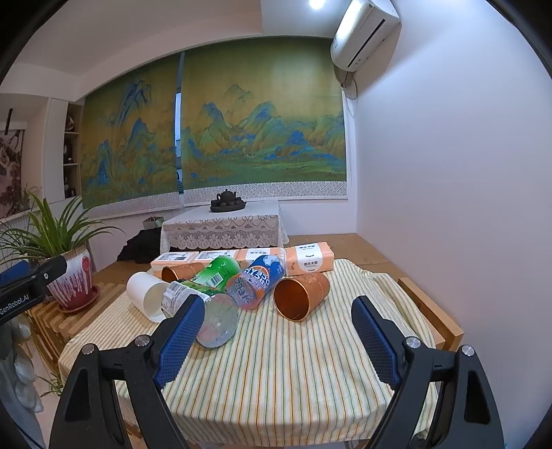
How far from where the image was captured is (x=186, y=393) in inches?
7.30

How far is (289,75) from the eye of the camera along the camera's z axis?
57.95 inches

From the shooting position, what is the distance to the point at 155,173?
66.83 inches

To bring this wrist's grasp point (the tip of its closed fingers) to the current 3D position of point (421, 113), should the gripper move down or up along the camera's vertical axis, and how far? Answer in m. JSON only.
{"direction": "up", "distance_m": 0.654}

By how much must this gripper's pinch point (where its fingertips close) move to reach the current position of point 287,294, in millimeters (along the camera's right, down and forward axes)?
(17, 58, 224)

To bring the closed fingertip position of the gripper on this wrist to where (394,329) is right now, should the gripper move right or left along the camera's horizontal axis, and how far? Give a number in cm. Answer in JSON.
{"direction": "right", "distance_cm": 5.0}

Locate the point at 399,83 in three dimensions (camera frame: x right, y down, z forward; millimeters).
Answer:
(700, -885, 815)

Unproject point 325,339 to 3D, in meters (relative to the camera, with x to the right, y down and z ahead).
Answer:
(0.071, 0.145, 0.279)

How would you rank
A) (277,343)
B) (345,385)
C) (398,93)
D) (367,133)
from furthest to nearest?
(367,133), (398,93), (277,343), (345,385)

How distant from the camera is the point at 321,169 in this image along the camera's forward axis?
1.741 metres

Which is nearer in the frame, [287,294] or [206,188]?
[287,294]

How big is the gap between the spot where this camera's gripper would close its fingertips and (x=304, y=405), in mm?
152

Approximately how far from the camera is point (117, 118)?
4.894ft

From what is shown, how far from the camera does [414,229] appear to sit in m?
0.968

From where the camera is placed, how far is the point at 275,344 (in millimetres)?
277

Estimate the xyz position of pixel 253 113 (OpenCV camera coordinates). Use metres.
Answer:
(-0.197, -1.073, 1.585)

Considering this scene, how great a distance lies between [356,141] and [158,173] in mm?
1823

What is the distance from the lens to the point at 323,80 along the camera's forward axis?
148.3cm

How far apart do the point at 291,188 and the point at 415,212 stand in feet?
3.552

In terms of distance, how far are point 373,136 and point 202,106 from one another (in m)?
1.449

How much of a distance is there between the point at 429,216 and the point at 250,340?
3.224 ft

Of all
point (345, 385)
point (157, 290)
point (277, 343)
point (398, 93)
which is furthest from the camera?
point (398, 93)

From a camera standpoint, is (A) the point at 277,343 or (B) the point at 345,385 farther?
(A) the point at 277,343

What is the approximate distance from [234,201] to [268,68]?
1279 mm

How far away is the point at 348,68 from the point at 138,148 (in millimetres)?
2040

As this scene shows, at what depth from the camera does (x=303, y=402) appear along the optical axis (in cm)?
18.1
